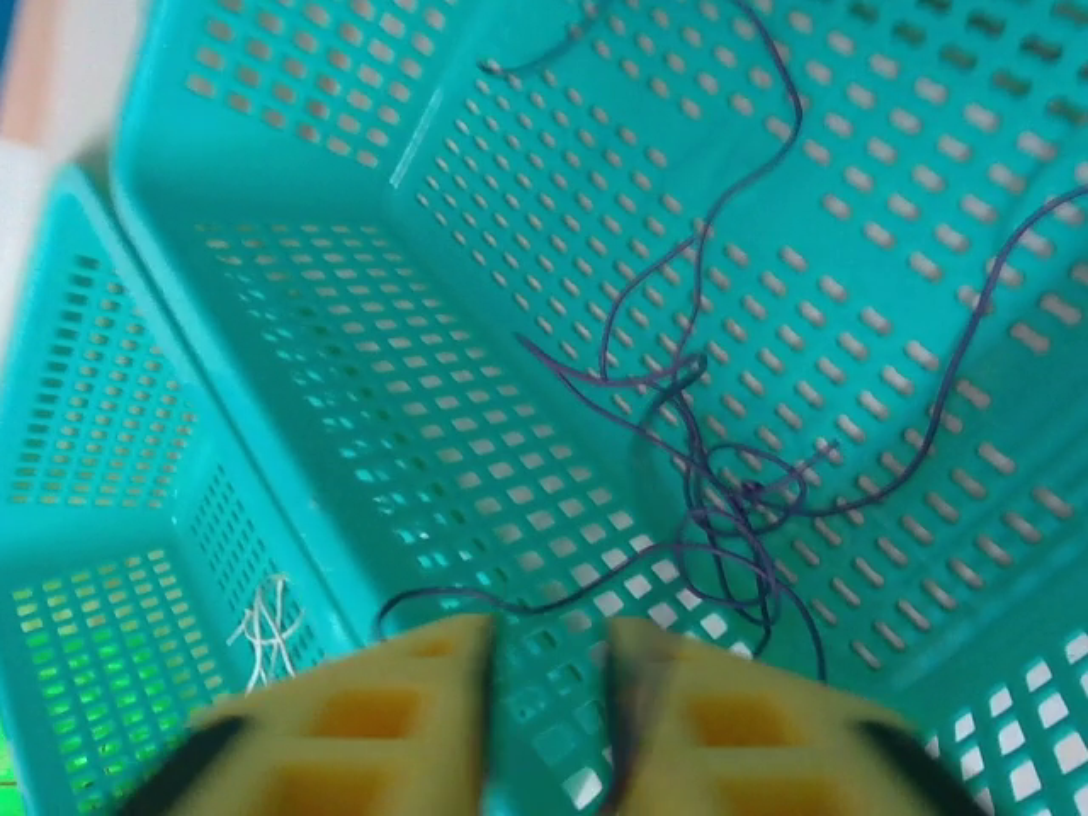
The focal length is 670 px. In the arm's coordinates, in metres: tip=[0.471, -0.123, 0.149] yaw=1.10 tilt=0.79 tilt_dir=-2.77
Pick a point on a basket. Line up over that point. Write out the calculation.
Basket: pixel (352, 208)
Spot straight below the gripper: (812, 531)
Gap right in the image ~ -0.185 m
Gap up in the image ~ 0.125 m
Image right, in the arm's axes = (cos(yaw), sin(yaw)) = (cos(1.10), sin(1.10)) = (0.454, 0.891)
Image up, in the arm's axes = (-sin(yaw), cos(yaw)) = (-0.891, 0.454)
Move = gap right * image right + gap up * image up = -0.185 * (0.454, 0.891) + 0.125 * (-0.891, 0.454) = (-0.195, -0.108) m
Target = tip + move = (0.471, -0.123) + (-0.195, -0.108) = (0.276, -0.231) m
Length of the move = sqrt((-0.195)**2 + (-0.108)**2) = 0.223 m
Lined up already (within 0.02 m)? 0.223 >= 0.02, so no
